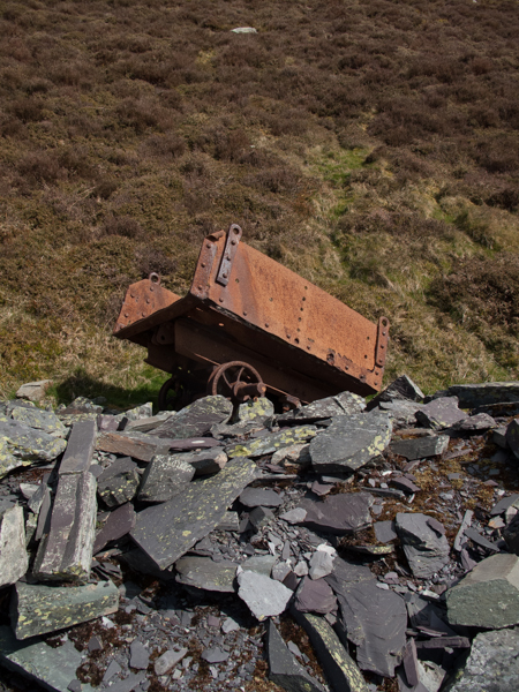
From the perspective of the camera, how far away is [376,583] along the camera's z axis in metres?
2.44

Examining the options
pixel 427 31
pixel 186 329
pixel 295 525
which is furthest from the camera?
pixel 427 31

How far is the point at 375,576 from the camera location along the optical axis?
8.18 feet

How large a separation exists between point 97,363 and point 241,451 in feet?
13.6

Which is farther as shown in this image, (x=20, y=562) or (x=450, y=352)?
(x=450, y=352)

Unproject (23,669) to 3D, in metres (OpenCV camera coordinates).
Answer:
(-1.06, 1.45, 2.04)

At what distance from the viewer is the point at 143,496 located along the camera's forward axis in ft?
9.08

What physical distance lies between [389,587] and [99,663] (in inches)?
58.2

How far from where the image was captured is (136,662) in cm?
208

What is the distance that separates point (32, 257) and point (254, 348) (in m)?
5.95

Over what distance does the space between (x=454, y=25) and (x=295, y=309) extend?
2882 centimetres

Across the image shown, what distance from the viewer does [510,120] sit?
55.0 feet

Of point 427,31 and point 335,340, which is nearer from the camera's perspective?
point 335,340

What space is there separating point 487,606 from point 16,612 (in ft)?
7.24

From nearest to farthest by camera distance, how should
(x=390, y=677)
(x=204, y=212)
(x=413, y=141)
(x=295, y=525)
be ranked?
(x=390, y=677) → (x=295, y=525) → (x=204, y=212) → (x=413, y=141)

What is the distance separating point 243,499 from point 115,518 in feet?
2.55

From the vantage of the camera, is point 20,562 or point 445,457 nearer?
point 20,562

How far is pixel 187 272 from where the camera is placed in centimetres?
891

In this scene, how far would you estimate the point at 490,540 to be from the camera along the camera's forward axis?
2.66 meters

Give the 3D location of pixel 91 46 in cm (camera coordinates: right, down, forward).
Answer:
(-698, -1245, 1888)

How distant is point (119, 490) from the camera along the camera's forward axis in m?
2.82

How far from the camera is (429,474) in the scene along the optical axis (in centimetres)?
324

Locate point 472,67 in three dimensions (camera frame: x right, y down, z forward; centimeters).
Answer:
(949, -1243, 2025)
